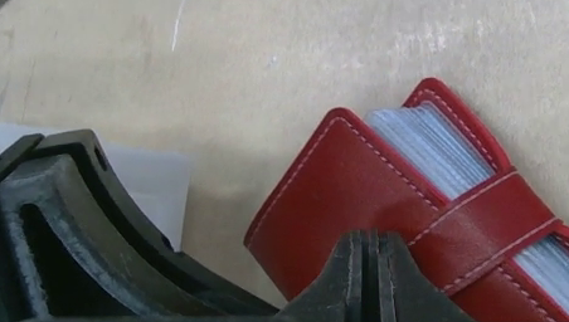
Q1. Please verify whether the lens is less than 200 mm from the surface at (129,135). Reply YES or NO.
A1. NO

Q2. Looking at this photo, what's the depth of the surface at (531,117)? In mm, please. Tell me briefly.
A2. About 147 mm.

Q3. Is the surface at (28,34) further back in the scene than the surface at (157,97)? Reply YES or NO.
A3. YES

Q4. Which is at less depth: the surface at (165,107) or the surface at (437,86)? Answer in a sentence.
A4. That's the surface at (437,86).

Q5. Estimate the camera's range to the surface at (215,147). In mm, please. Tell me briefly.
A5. 213 mm.

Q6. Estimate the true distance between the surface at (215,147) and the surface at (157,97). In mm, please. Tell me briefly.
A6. Best guess: 39 mm.

